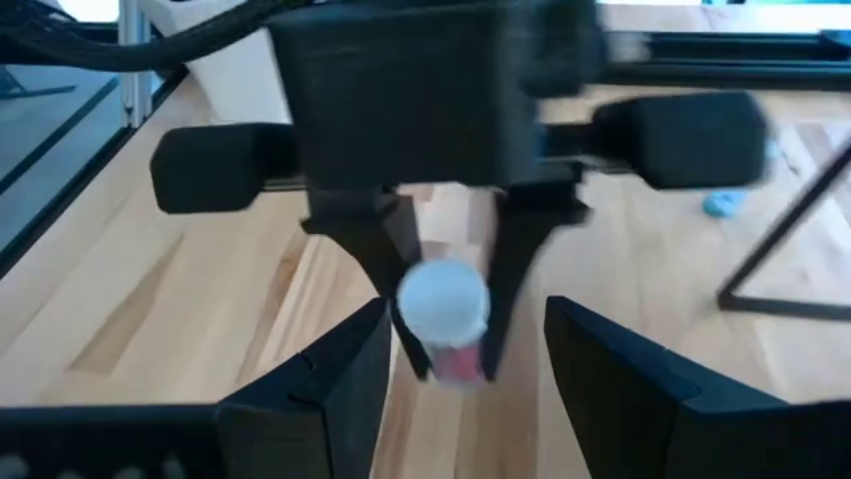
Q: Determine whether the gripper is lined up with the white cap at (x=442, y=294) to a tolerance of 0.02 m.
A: Yes
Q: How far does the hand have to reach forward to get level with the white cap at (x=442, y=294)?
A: About 0.018 m
